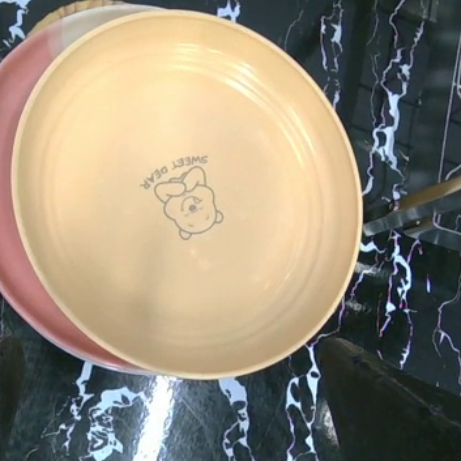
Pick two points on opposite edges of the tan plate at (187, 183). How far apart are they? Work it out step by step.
Actual size ≈ 19.5 cm
Opposite edges: (54, 62), (319, 327)
Size in the image = sqrt((319 - 54)^2 + (327 - 62)^2) = 375 px
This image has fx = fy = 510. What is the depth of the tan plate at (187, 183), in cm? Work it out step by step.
Distance from the camera = focal length * actual size / size in the image = 510 * 19.5 / 375 = 26.5 cm
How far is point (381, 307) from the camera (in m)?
0.389
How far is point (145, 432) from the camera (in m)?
0.339
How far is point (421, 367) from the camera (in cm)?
39.3
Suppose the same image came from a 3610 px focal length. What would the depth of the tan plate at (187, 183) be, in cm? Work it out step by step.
Distance from the camera = focal length * actual size / size in the image = 3610 * 19.5 / 375 = 187.7 cm
